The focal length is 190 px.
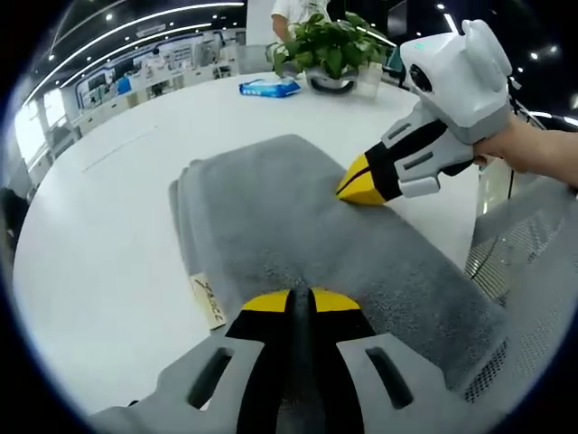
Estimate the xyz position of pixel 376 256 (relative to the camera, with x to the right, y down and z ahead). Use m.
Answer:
(0.060, 0.035, 0.133)

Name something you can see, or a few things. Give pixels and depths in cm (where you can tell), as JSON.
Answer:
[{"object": "blue packet", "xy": [265, 87], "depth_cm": 46.5}, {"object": "potted plant", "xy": [327, 47], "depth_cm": 39.7}, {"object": "small label", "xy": [209, 302], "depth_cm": 11.4}, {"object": "white table", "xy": [99, 226]}, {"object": "folded grey towel", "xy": [289, 217], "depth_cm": 16.0}, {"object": "grey mesh chair", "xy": [533, 262]}]

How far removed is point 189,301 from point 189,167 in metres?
0.173

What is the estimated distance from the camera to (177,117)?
380mm

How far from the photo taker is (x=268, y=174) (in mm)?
194

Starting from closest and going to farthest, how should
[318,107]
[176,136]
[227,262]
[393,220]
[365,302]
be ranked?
[365,302]
[227,262]
[393,220]
[176,136]
[318,107]

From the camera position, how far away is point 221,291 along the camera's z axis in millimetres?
119

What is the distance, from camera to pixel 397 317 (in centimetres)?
9.9

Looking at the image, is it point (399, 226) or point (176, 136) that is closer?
point (399, 226)

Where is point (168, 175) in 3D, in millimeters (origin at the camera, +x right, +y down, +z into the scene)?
(-173, -47, 214)

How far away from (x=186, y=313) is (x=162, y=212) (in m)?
0.117

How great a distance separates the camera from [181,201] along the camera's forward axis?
17.9cm

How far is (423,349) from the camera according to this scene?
0.263ft

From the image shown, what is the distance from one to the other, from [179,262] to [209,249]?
33mm

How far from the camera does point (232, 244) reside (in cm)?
14.2

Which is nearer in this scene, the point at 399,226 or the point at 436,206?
the point at 399,226

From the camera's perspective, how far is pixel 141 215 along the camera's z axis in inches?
6.51

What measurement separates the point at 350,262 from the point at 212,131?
1.035 feet
